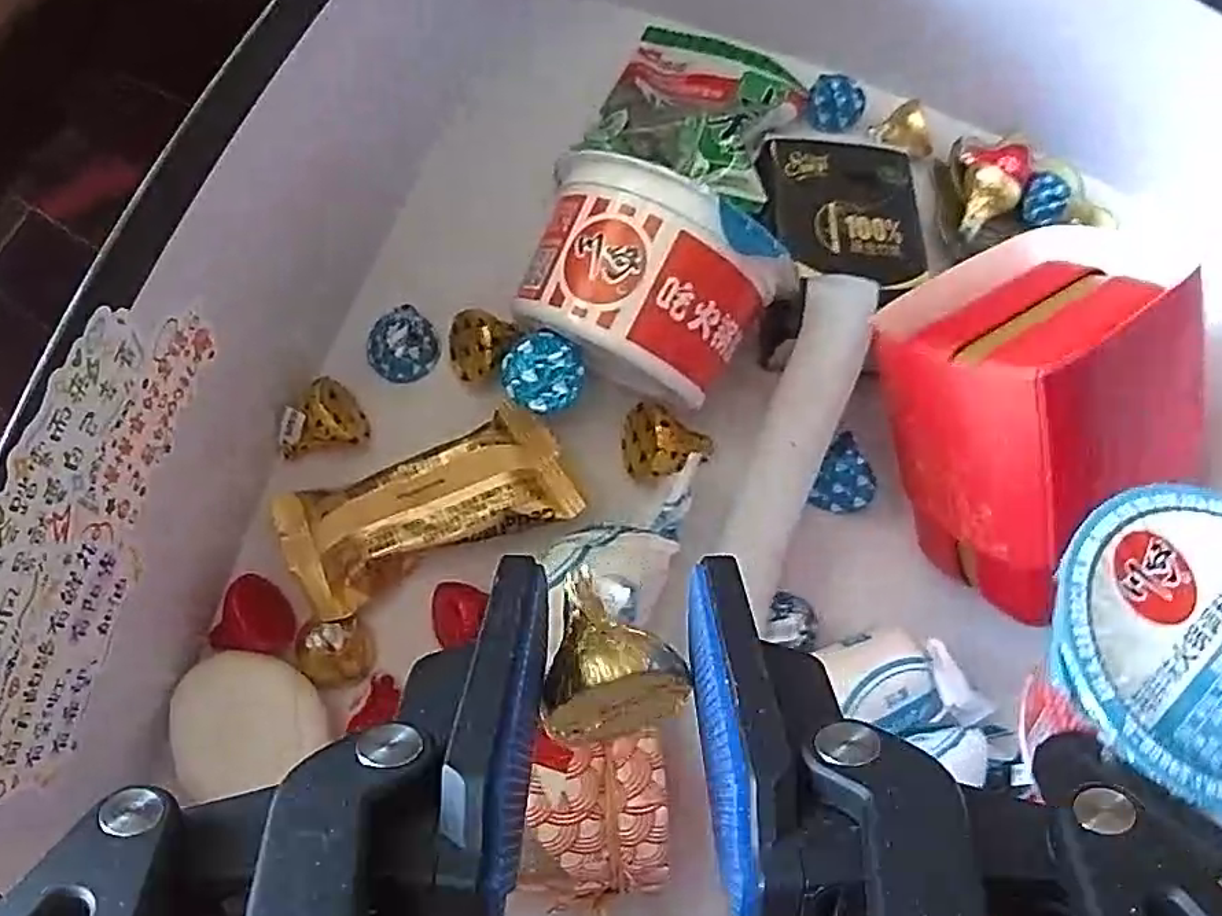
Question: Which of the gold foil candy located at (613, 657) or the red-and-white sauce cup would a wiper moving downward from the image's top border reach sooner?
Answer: The red-and-white sauce cup.

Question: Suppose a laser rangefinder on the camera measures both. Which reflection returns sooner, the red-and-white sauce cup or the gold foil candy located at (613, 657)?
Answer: The gold foil candy.

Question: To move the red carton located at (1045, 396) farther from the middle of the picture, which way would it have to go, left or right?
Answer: Right.

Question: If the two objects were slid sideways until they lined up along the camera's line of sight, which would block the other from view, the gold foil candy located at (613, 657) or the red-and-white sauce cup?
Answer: The gold foil candy.

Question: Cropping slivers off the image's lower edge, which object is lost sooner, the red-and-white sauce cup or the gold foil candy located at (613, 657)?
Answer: The gold foil candy.

